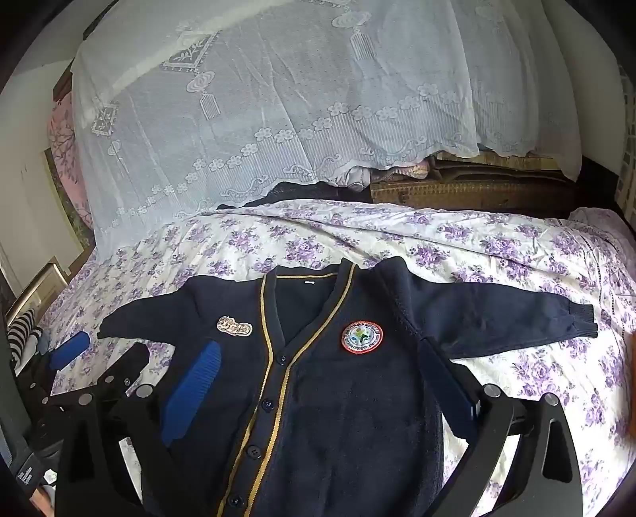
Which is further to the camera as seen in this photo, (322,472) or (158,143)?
(158,143)

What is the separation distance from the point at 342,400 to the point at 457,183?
1.913ft

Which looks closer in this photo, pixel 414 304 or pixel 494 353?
pixel 494 353

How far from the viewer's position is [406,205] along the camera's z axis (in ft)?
1.95

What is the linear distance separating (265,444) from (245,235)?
0.43 meters

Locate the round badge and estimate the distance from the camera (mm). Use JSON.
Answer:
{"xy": [362, 337], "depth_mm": 278}

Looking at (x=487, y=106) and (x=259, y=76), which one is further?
(x=259, y=76)

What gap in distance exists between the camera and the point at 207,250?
0.50 meters

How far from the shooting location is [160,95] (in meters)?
0.48

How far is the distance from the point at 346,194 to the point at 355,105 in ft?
0.82

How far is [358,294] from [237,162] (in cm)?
54.7

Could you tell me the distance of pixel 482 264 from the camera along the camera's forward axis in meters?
0.32

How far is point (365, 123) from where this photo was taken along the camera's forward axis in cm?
50.9

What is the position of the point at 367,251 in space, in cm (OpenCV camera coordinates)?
(7.9, -3.0, 40.3)

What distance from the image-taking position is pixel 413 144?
0.51 metres

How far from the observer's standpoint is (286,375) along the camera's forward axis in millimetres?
252

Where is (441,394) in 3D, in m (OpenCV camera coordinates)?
(0.050, 0.052, 0.082)

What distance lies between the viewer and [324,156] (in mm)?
595
